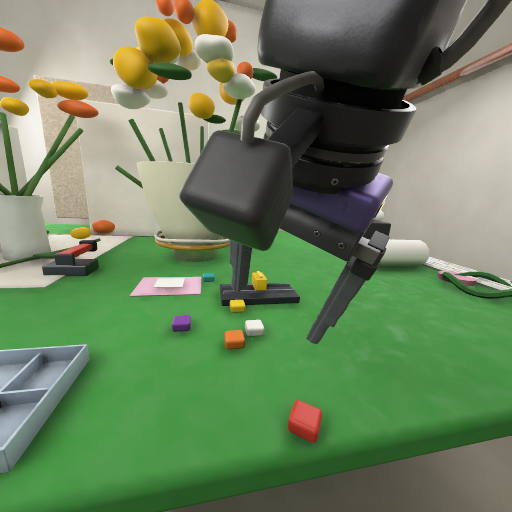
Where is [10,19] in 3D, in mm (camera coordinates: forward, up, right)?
(1573, 1641, -1704)

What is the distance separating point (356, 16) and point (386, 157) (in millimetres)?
2628

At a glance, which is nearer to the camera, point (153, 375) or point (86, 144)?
point (153, 375)

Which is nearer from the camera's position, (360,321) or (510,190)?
(360,321)

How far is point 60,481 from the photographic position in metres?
0.191

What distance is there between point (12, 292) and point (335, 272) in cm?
87.8

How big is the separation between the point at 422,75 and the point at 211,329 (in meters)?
0.416

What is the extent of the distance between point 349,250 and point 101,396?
0.326 metres

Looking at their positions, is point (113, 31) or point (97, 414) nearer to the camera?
point (97, 414)

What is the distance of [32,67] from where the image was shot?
166.0cm

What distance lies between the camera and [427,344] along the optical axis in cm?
41.4

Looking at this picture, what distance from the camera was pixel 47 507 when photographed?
0.179m

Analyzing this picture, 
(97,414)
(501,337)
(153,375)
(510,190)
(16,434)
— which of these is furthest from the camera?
(510,190)

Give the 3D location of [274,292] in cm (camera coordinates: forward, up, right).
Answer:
(55.1, -8.9, 4.5)

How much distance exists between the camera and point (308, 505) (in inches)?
29.70

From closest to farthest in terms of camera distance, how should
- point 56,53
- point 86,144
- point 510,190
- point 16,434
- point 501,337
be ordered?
point 16,434 → point 501,337 → point 86,144 → point 510,190 → point 56,53

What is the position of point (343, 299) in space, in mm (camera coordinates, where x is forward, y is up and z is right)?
(159, -30, 61)

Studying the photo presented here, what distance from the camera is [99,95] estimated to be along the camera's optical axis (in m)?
1.544

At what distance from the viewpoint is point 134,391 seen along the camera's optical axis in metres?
0.280

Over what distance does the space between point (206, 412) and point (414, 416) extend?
0.807ft

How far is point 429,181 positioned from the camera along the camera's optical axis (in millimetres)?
1781

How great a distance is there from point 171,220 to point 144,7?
2.081 m

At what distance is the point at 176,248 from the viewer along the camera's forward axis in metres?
0.740
